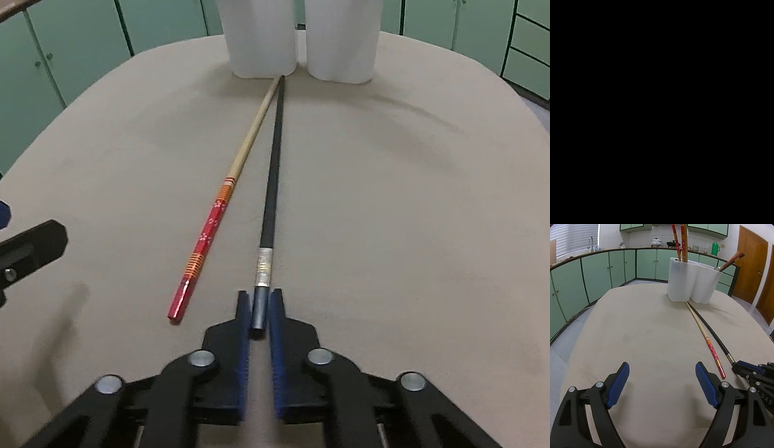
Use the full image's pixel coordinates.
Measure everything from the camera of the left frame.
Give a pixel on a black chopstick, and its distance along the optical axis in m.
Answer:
(273, 177), 0.168 m

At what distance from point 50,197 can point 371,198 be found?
0.733ft

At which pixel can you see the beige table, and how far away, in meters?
(430, 231), 0.140 meters

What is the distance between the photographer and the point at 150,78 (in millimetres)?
297

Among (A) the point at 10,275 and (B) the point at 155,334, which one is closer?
(A) the point at 10,275

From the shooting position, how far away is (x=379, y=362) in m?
0.10

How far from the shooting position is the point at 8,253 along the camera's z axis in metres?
0.08

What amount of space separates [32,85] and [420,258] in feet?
4.69

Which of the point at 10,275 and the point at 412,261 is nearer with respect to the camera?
the point at 10,275

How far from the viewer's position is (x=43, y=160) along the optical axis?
0.726ft

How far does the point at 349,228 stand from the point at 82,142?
0.24 metres

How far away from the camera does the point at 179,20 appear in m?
1.27

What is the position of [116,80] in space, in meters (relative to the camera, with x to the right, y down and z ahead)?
(-0.203, -0.187, 0.320)

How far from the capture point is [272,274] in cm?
13.2

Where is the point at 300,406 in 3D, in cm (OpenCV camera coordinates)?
(0.7, 4.5, 6.5)

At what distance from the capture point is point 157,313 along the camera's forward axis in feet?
0.40

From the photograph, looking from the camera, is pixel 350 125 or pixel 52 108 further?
pixel 52 108

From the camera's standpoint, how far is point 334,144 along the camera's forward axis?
188mm

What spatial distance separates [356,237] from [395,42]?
31.0cm

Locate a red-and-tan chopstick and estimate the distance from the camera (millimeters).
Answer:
(222, 199), 158 millimeters

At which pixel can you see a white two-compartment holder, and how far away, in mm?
[260,18], 208 mm
